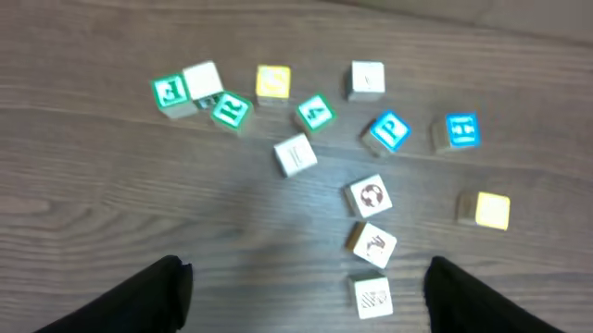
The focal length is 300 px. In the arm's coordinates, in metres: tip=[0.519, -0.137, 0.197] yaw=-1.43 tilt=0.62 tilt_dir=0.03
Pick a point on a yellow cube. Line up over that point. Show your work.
Yellow cube: at (273, 82)
Going straight down, the gripper lands at: (278, 233)
Gap right in the picture ≈ -0.009 m
Gap up in the picture ≈ 0.139 m
Picture right, in the arm's axes = (cos(yaw), sin(yaw)) = (cos(-1.43), sin(-1.43)) = (0.140, -0.990)
Picture up, in the arm's axes = (-sin(yaw), cos(yaw)) = (0.990, 0.140)
Move = gap right × picture right + gap up × picture up = -0.009 × (0.140, -0.990) + 0.139 × (0.990, 0.140) = (0.136, 0.028) m
Goal = tip + move = (0.519, -0.137) + (0.136, 0.028) = (0.655, -0.109) m
Distance to move = √(0.136² + 0.028²) = 0.139 m
Already lined up (within 0.02 m)? 0.139 ≥ 0.02, so no
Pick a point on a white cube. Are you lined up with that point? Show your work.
White cube: at (201, 79)
Going straight down, the gripper lands at: (278, 233)
Gap right in the picture ≈ -0.075 m
Gap up in the picture ≈ 0.140 m
Picture right, in the arm's axes = (cos(yaw), sin(yaw)) = (cos(-1.43), sin(-1.43)) = (0.140, -0.990)
Picture up, in the arm's axes = (-sin(yaw), cos(yaw)) = (0.990, 0.140)
Move = gap right × picture right + gap up × picture up = -0.075 × (0.140, -0.990) + 0.140 × (0.990, 0.140) = (0.128, 0.094) m
Goal = tip + move = (0.519, -0.137) + (0.128, 0.094) = (0.647, -0.043) m
Distance to move = √(0.128² + 0.094²) = 0.159 m
Lined up (within 0.02 m)? 0.159 ≥ 0.02, so no
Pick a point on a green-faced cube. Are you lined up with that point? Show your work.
Green-faced cube: at (170, 91)
Going straight down, the gripper lands at: (278, 233)
Gap right in the picture ≈ -0.102 m
Gap up in the picture ≈ 0.128 m
Picture right, in the arm's axes = (cos(yaw), sin(yaw)) = (cos(-1.43), sin(-1.43)) = (0.140, -0.990)
Picture up, in the arm's axes = (-sin(yaw), cos(yaw)) = (0.990, 0.140)
Move = gap right × picture right + gap up × picture up = -0.102 × (0.140, -0.990) + 0.128 × (0.990, 0.140) = (0.112, 0.119) m
Goal = tip + move = (0.519, -0.137) + (0.112, 0.119) = (0.631, -0.018) m
Distance to move = √(0.112² + 0.119²) = 0.163 m
Lined up (within 0.02 m)? 0.163 ≥ 0.02, so no
